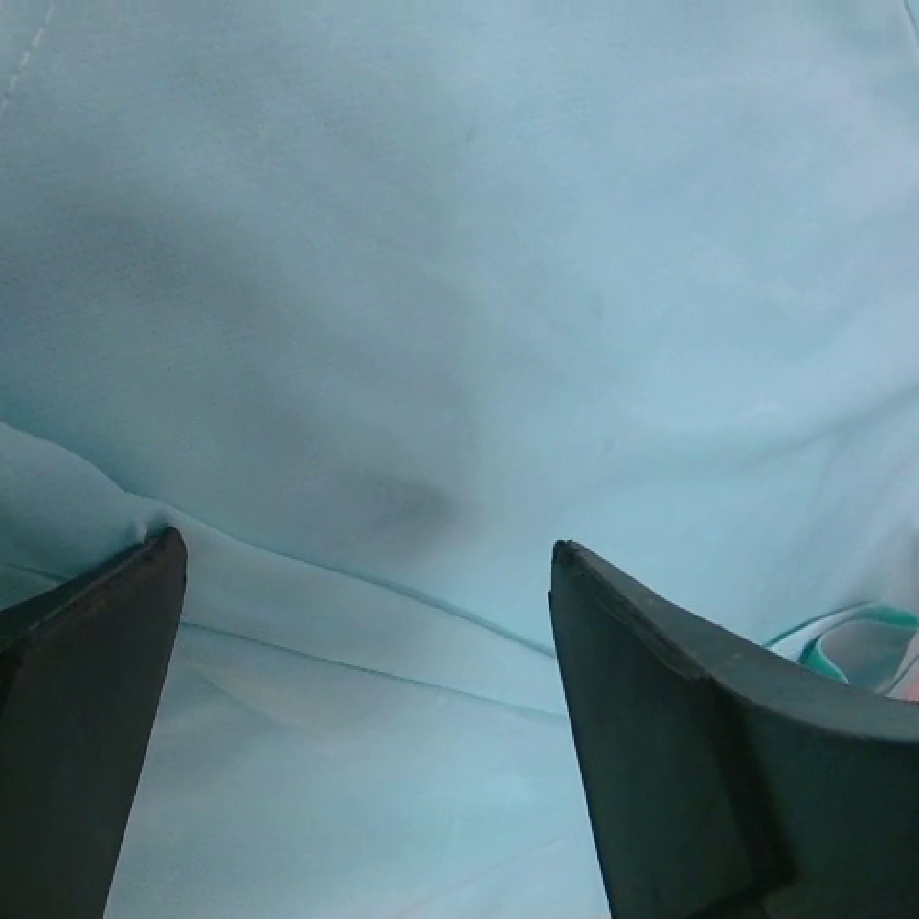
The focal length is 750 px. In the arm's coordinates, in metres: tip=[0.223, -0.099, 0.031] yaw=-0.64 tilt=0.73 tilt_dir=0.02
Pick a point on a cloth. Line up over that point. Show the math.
Cloth: pixel (389, 297)
Going straight down, the gripper lands at: (311, 509)
Error right in the picture ≈ 0.020 m
Error up in the picture ≈ 0.044 m
Picture right, in the arm's axes = (cos(yaw), sin(yaw)) = (cos(-0.64), sin(-0.64)) = (0.802, -0.597)
Picture up, in the arm's axes = (-sin(yaw), cos(yaw)) = (0.597, 0.802)
Move = error right × picture right + error up × picture up = 0.020 × (0.802, -0.597) + 0.044 × (0.597, 0.802) = (0.042, 0.023) m
Goal = tip + move = (0.223, -0.099) + (0.042, 0.023) = (0.265, -0.076) m
Distance to move = √(0.042² + 0.023²) = 0.048 m
Lined up before the move (within 0.02 m)? 0.048 ≥ 0.02, so no
